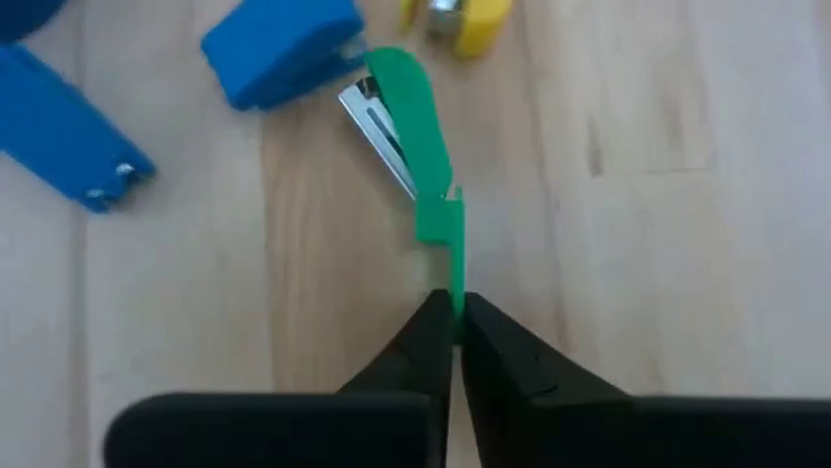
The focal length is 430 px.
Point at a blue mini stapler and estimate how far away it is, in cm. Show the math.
Location: (61, 141)
Edges: (30, 168), (85, 99)
Apparent span = sqrt((85 - 30)^2 + (168 - 99)^2) = 88 px
Physical span ≈ 1.9 cm
Distance from the camera = focal length * physical span / apparent span = 430 * 1.9 / 88 = 9.3 cm
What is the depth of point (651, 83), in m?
0.13
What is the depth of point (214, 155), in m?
0.11
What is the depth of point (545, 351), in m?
0.07
